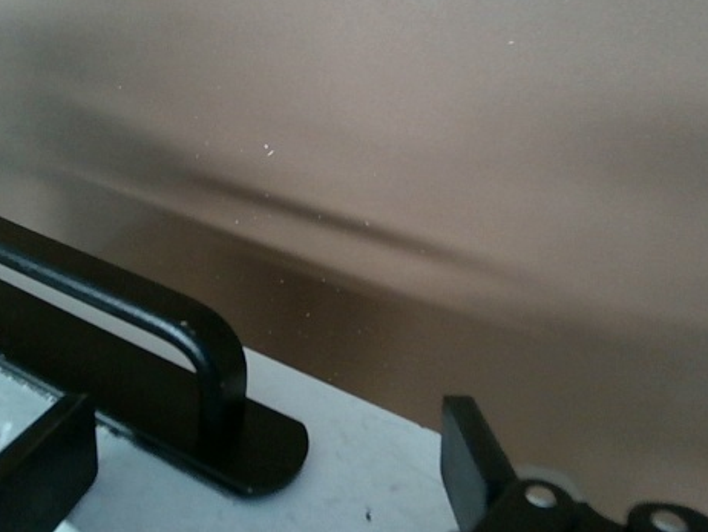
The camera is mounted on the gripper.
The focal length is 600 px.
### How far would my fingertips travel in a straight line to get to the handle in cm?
Approx. 5.1 cm

